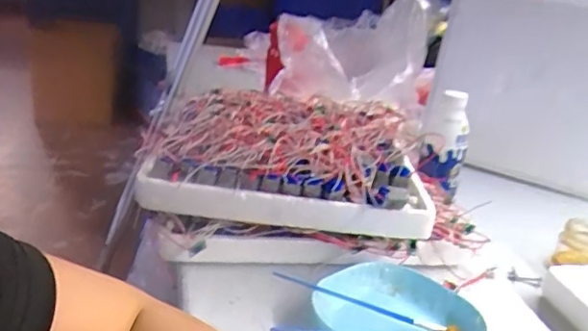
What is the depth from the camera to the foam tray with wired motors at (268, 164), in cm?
65.8
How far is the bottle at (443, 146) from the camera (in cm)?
76.0
